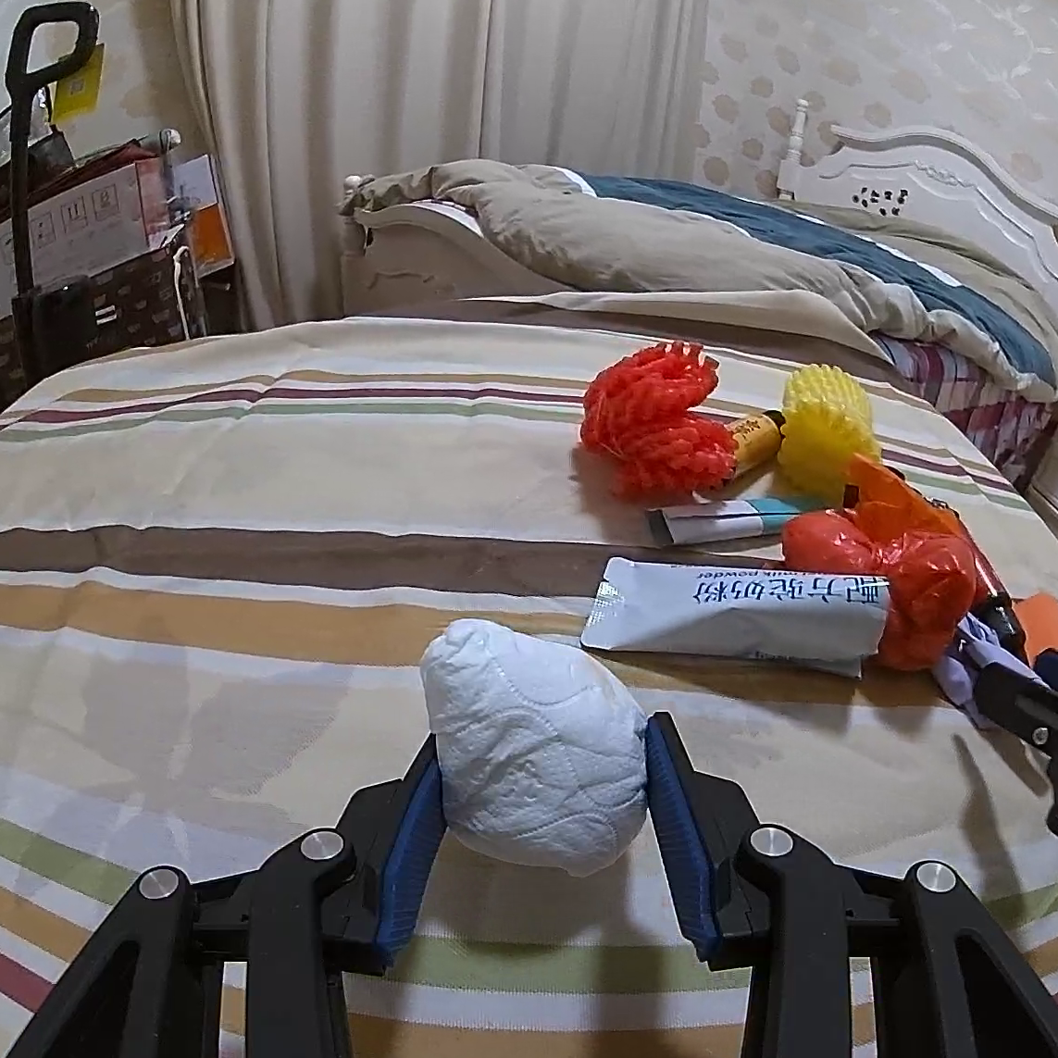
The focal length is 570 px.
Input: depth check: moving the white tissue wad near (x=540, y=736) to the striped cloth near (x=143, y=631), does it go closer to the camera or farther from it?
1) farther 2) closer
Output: 1) farther
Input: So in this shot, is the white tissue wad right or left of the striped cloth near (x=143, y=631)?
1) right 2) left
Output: 1) right
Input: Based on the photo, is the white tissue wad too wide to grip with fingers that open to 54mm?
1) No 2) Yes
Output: 1) No
